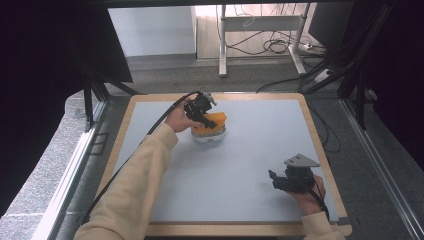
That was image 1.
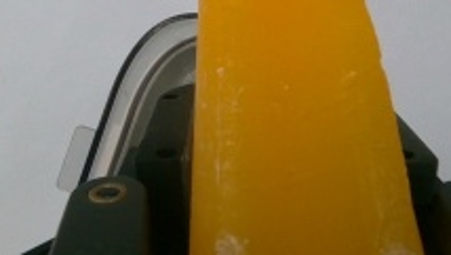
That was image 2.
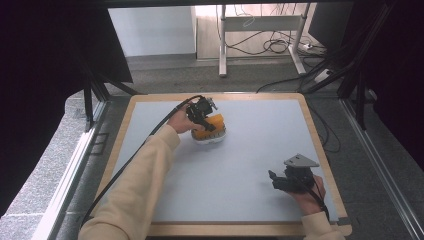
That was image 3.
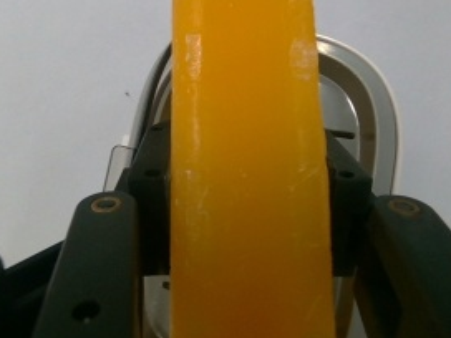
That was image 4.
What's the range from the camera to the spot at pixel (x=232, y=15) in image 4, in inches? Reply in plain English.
It's 3.2 inches away.
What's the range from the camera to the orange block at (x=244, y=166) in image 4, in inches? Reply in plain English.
2.9 inches or so.
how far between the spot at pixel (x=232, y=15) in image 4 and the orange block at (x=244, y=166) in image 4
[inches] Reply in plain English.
My estimate is 1.4 inches.
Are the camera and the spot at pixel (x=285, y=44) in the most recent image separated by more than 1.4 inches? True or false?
true
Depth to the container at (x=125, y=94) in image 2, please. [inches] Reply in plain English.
About 6.3 inches.
